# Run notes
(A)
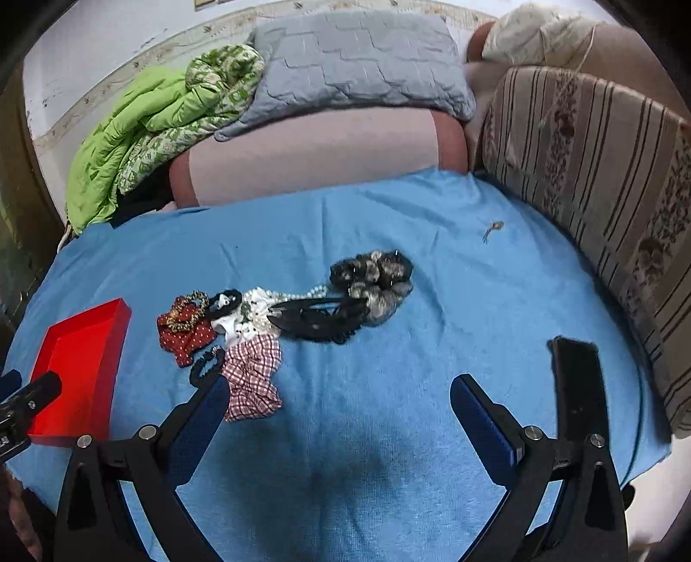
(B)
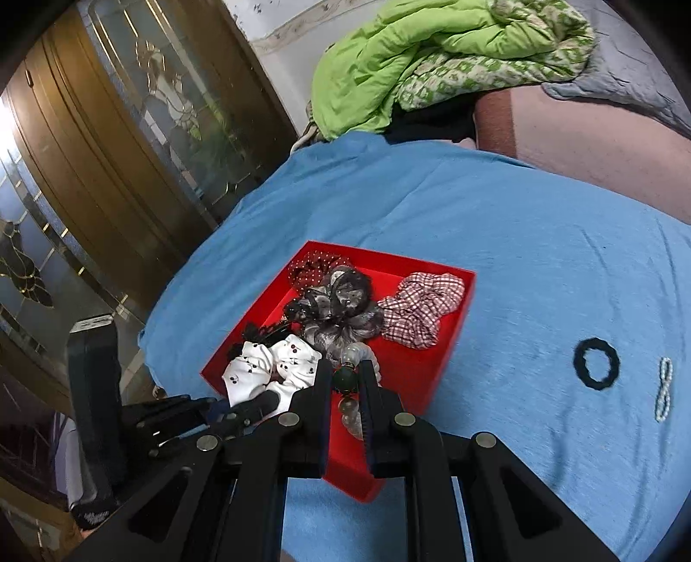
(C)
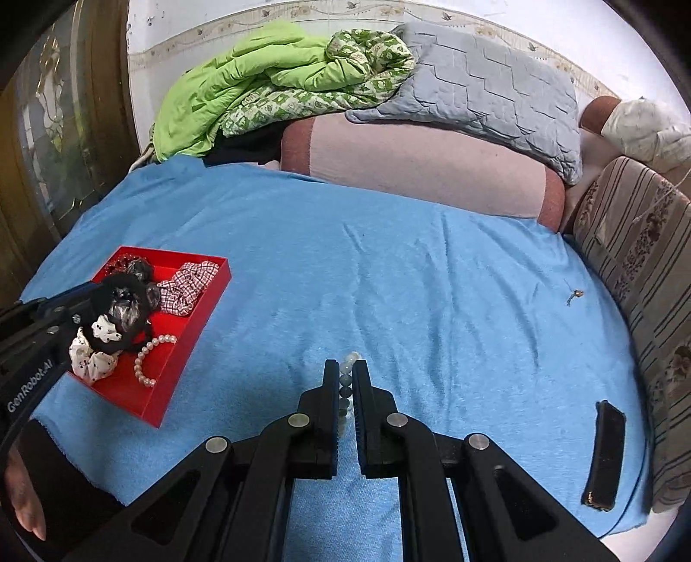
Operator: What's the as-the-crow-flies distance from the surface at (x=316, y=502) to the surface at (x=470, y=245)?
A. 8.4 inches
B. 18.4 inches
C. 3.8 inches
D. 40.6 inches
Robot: B. 18.4 inches
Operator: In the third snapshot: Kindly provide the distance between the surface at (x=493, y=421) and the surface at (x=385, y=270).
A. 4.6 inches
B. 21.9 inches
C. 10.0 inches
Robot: C. 10.0 inches
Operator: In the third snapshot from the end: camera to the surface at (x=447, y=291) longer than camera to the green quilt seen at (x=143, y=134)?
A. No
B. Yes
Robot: A. No
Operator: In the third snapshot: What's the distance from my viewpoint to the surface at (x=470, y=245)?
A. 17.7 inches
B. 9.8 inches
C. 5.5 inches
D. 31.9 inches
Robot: A. 17.7 inches
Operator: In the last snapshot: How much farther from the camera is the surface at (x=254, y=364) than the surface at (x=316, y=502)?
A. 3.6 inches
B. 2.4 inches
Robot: A. 3.6 inches
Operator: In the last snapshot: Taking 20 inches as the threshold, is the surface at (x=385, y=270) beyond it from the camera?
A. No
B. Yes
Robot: A. No
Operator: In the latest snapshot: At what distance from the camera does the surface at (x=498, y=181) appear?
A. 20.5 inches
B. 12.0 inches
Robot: A. 20.5 inches
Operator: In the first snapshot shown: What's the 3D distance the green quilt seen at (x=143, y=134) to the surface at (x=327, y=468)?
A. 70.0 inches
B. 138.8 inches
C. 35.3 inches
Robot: C. 35.3 inches
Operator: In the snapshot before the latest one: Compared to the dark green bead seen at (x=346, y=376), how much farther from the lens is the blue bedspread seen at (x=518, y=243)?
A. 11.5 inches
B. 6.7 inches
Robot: B. 6.7 inches
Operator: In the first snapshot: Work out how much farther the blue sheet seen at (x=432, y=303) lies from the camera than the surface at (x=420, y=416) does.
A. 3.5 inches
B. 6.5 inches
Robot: A. 3.5 inches
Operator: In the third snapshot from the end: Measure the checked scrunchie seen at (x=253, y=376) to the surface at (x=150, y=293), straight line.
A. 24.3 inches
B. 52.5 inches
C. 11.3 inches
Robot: C. 11.3 inches
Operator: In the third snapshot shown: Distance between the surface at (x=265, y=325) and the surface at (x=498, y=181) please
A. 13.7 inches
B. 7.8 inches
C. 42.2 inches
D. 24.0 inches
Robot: D. 24.0 inches
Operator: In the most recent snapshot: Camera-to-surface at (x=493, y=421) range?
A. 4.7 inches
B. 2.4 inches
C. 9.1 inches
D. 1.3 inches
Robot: C. 9.1 inches
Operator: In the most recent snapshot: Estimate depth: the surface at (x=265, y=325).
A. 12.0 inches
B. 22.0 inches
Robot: A. 12.0 inches
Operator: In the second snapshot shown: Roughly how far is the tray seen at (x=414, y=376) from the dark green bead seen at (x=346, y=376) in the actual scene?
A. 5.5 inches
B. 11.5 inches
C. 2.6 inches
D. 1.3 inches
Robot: A. 5.5 inches
